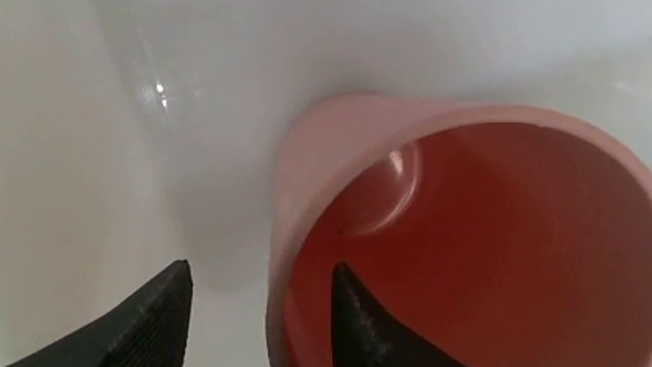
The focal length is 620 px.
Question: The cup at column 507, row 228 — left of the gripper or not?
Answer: no

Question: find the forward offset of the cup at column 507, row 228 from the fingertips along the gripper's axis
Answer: 2.9 centimeters

